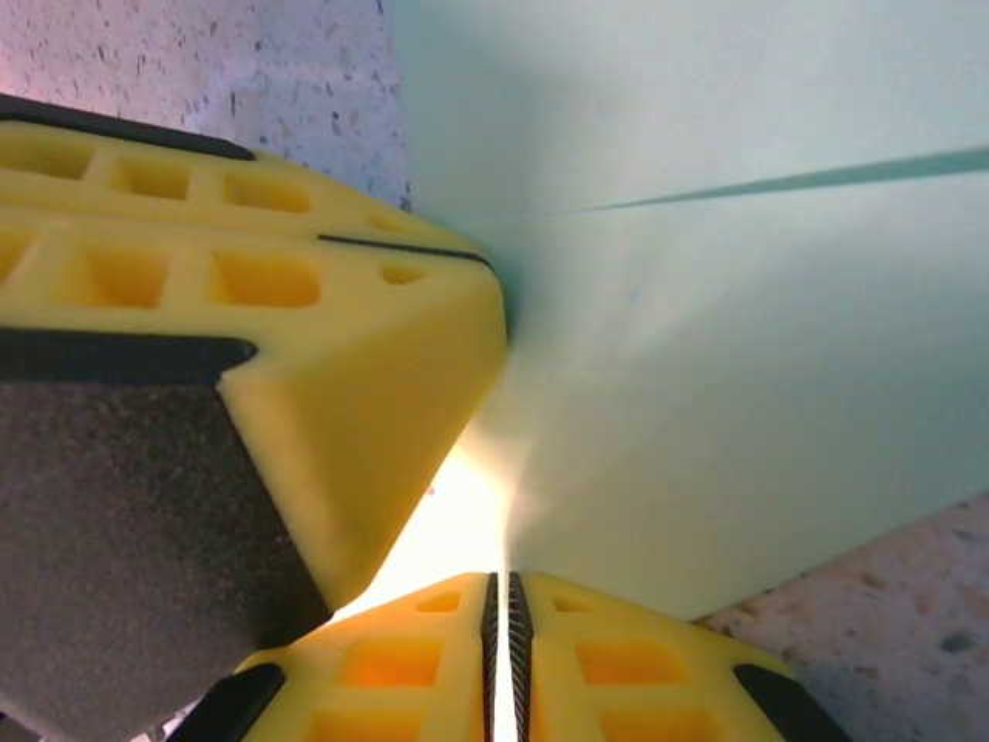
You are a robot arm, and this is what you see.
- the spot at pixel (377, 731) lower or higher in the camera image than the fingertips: lower
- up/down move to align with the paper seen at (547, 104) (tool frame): up: 2.7 in
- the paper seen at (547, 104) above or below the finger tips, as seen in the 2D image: above
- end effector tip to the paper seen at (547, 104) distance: 2.8 in
